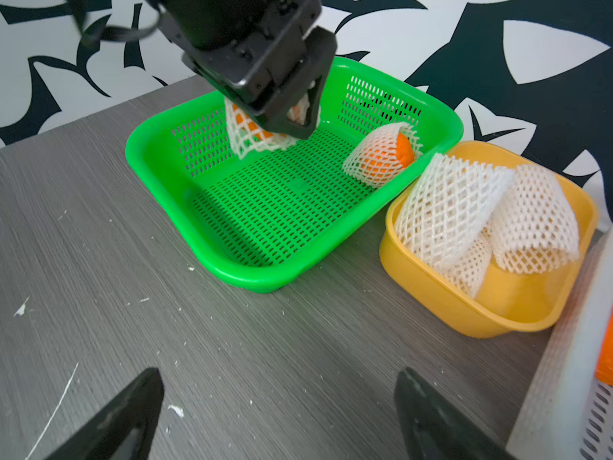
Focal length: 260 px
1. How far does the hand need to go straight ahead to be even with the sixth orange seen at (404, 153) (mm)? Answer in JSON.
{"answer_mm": 274}
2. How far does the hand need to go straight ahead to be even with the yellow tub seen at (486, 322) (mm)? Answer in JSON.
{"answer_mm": 108}
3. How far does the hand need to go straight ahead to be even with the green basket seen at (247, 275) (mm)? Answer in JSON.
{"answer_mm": 100}
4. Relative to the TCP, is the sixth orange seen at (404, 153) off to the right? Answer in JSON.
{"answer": true}
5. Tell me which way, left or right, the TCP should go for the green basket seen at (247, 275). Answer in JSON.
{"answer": "left"}
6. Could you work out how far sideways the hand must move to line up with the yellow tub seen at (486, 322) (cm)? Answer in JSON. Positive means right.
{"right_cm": 17.7}
